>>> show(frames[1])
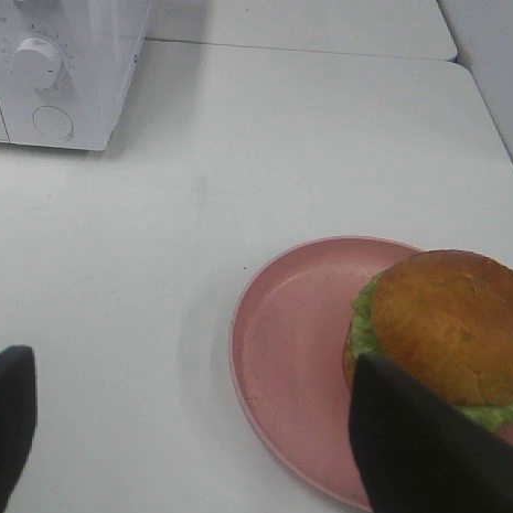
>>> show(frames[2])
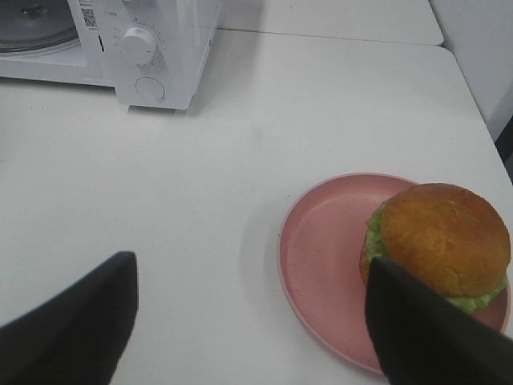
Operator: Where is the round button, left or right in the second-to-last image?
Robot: Left.
